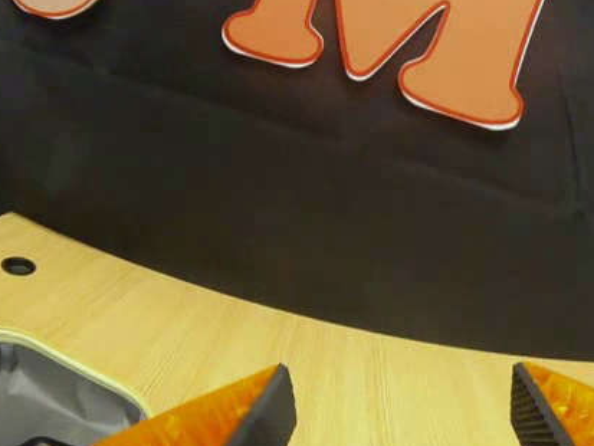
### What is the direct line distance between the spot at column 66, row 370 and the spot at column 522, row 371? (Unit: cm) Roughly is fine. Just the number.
38

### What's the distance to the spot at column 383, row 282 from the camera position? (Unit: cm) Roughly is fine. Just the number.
61

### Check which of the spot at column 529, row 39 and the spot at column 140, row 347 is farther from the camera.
spot at column 140, row 347

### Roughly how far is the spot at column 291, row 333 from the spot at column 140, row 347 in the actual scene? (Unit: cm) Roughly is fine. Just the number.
21

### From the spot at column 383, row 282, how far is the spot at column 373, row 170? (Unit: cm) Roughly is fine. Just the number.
18

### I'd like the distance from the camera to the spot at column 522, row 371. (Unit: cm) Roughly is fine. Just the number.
13

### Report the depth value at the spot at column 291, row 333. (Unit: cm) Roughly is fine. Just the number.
63

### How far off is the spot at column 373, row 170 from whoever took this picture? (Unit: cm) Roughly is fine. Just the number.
54

